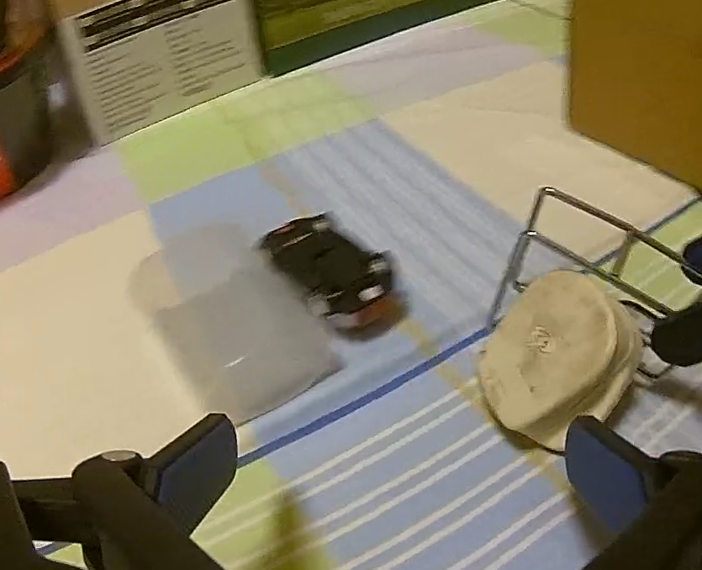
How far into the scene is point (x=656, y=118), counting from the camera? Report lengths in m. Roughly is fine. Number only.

0.28

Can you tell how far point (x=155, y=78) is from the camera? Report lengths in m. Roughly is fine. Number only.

0.39

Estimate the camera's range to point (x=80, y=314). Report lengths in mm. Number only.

267

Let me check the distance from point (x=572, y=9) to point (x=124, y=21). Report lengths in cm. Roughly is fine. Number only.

27

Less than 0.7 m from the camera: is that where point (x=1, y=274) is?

Yes.

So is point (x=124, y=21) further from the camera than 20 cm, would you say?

Yes.

